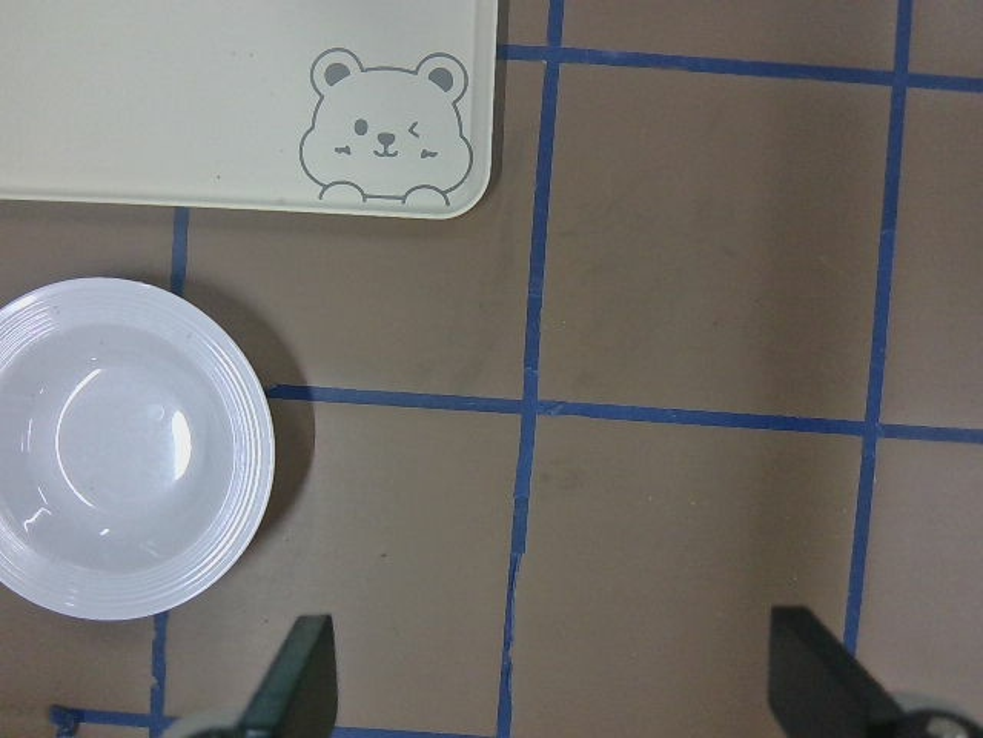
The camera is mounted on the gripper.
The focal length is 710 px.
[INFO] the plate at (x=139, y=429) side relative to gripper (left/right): left
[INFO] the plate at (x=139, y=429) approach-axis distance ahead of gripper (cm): 32.6
